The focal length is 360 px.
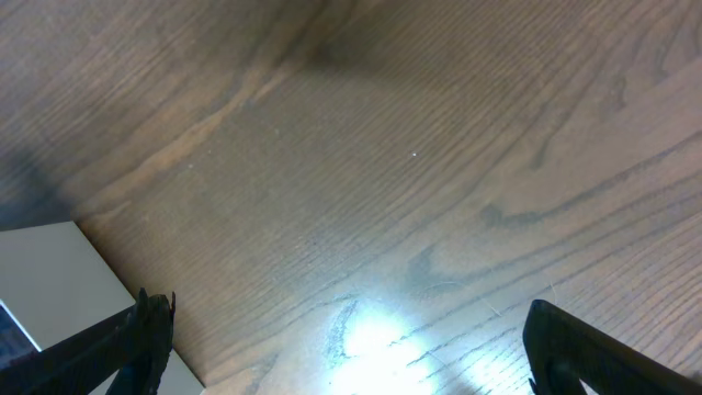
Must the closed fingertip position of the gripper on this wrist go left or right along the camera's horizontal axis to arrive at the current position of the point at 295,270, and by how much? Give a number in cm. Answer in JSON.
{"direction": "left", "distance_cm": 4.4}

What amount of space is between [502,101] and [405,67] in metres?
0.08

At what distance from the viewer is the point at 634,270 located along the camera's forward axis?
0.900 ft

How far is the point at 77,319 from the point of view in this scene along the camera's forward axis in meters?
0.25

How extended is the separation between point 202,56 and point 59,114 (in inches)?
5.56

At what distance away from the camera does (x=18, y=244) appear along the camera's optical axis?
257 millimetres

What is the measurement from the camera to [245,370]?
0.31m

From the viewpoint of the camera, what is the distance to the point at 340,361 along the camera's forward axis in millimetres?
300

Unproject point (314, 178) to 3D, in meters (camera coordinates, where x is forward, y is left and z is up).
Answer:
(0.294, 0.027, 0.015)

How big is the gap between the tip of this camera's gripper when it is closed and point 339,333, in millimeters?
219

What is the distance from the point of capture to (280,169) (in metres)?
0.30

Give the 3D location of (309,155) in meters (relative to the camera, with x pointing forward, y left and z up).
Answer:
(0.293, 0.031, 0.033)

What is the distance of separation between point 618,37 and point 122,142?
410 mm

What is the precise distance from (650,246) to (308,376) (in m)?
0.29

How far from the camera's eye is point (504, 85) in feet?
0.91

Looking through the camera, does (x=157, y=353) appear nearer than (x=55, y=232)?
Yes

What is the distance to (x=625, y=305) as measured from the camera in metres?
0.28

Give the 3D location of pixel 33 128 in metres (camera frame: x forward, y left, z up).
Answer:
(0.315, 0.281, 0.060)

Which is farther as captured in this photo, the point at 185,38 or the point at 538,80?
the point at 185,38

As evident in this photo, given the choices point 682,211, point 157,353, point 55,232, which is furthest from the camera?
point 55,232

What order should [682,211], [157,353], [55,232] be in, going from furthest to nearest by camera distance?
[55,232], [682,211], [157,353]

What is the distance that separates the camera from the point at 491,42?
0.903 feet

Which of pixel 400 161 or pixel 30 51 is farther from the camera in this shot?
pixel 30 51

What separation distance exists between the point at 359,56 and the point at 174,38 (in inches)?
6.19

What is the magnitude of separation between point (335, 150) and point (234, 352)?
19.5cm

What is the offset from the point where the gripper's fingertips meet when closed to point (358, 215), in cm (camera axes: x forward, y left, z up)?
(19.7, -0.9, 1.9)

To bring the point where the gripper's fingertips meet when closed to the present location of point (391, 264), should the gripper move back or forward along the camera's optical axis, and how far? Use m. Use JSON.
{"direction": "forward", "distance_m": 0.197}
